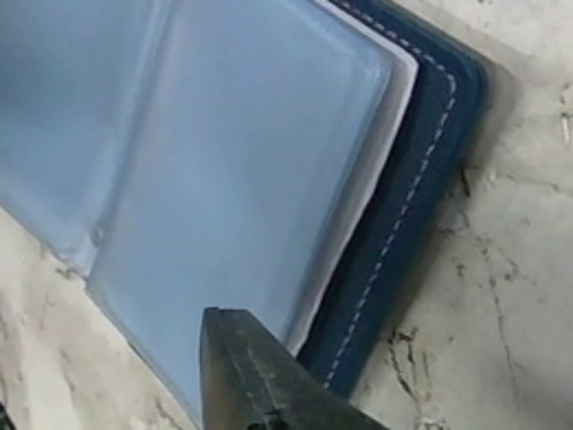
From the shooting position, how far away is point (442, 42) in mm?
157

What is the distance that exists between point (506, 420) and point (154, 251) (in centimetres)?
8.6

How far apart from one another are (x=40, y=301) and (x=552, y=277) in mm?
160

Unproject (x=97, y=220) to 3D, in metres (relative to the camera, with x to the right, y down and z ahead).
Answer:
(-0.047, 0.001, 0.231)

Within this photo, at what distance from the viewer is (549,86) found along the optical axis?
152mm

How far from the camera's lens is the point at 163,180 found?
0.209 metres

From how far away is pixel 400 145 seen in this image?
0.530 feet

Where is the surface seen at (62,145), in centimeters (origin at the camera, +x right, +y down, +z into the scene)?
(-5.7, -1.7, 23.4)

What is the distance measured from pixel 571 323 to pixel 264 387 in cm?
6.6

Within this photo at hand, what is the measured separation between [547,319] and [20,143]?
5.71 inches

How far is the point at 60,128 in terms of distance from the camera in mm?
233

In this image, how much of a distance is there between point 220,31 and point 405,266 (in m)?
0.060

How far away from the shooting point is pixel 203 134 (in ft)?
0.645

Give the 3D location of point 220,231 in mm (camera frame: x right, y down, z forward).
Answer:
(-14, 3, 196)

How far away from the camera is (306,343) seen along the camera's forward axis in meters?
0.182

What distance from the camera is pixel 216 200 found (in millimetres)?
196

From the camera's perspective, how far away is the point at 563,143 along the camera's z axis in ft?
0.498
